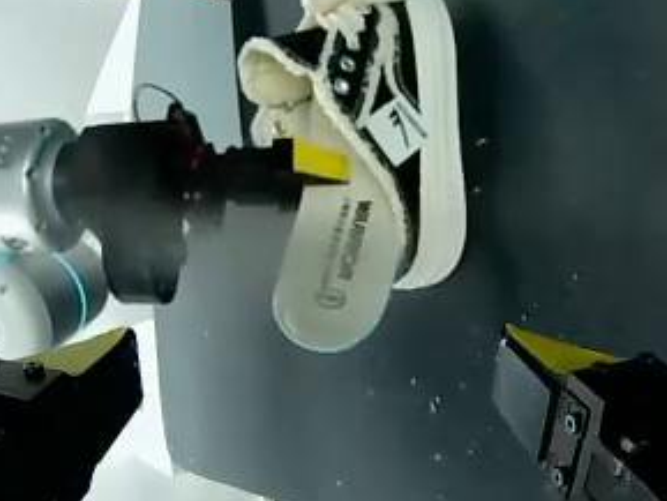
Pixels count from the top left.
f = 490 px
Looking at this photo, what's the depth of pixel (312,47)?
That's 11.2 inches.
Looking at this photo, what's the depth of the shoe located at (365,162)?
That's 11.8 inches.
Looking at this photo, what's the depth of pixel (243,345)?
That's 21.4 inches.
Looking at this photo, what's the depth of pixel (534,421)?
That's 3.3 inches.
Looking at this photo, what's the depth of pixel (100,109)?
That's 32.3 inches.
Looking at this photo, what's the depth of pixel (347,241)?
That's 11.3 inches.
